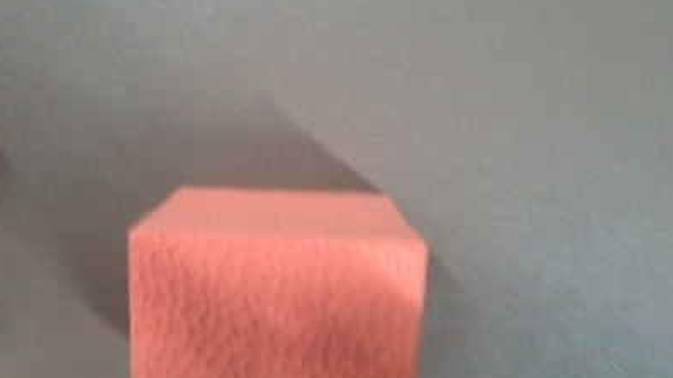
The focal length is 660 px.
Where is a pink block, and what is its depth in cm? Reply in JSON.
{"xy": [278, 300], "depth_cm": 13.2}
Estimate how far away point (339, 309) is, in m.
0.132
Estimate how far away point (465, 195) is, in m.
0.186
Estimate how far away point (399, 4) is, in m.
0.177
